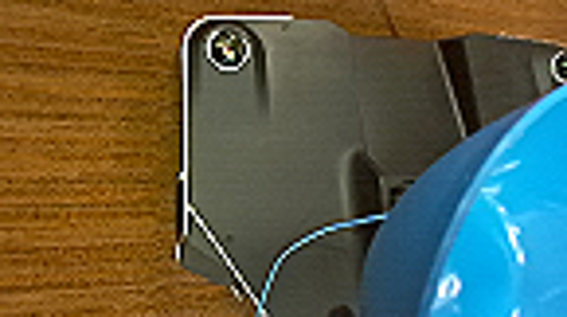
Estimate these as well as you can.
How far back from the spot at pixel (213, 228) is the spot at pixel (111, 315) along the optical axis in cm?
Answer: about 12.8 cm
Tell me if the spot at pixel (252, 178) is nearer to the camera than 20 cm. True or false?
Answer: false
What's the straight distance from the spot at pixel (111, 315) over to the spot at pixel (213, 228) in cm?
Answer: about 27.0 cm
Looking at this photo, is the spot at pixel (103, 21) or the spot at pixel (201, 25) farther from where the picture was taken?
Answer: the spot at pixel (103, 21)
checking depth order, the spot at pixel (224, 154) or the spot at pixel (510, 170) nearer the camera?
Answer: the spot at pixel (510, 170)
